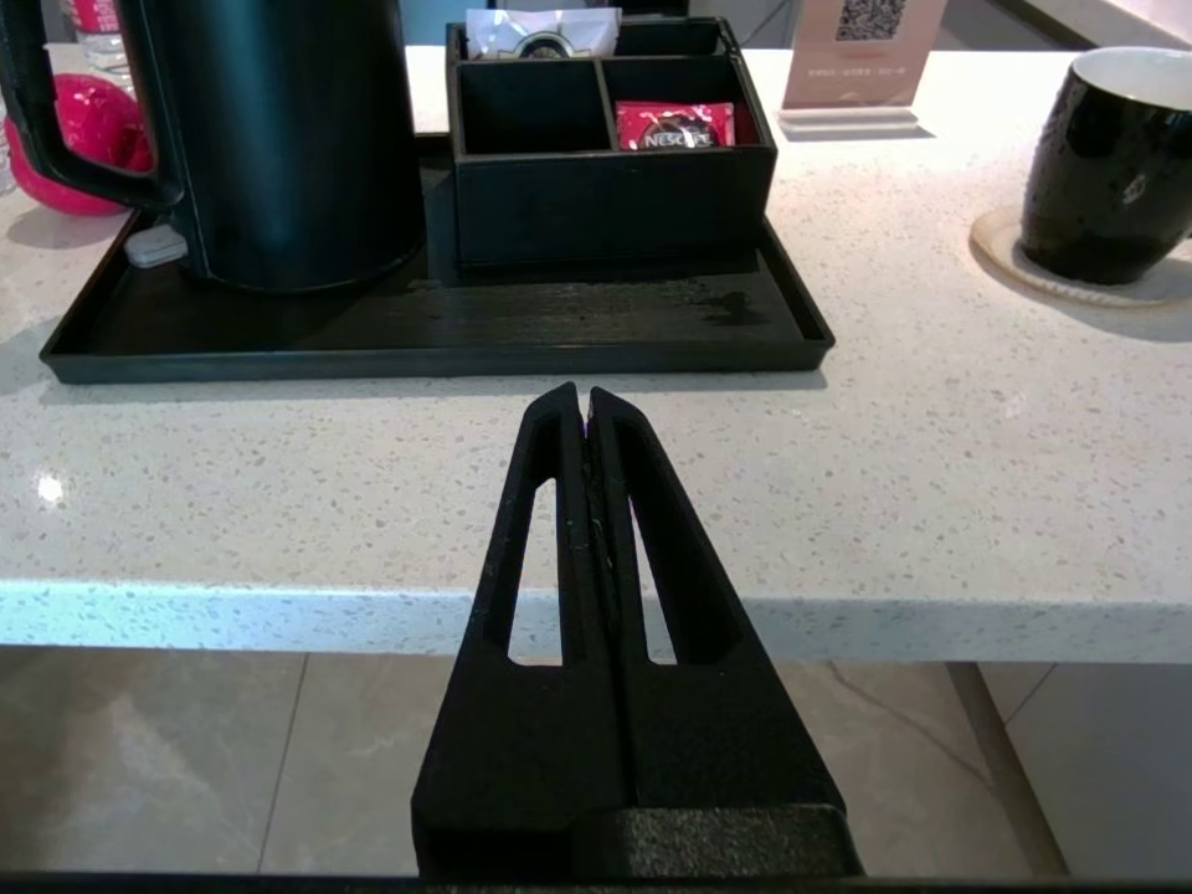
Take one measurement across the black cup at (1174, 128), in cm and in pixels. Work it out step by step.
Physical size ~ 10.8 cm
Opposite edges: (1153, 265), (1186, 52)
Size in the image = sqrt((1186 - 1153)**2 + (265 - 52)**2) = 216 px
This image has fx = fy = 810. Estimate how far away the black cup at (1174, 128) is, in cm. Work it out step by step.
Distance from the camera = focal length * physical size / size in the image = 810 * 10.8 / 216 = 40.5 cm
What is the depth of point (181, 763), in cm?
112.4
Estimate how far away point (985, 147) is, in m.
0.554
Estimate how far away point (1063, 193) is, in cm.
41.3
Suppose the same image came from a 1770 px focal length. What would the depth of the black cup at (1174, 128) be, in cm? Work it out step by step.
Distance from the camera = focal length * physical size / size in the image = 1770 * 10.8 / 216 = 88.5 cm
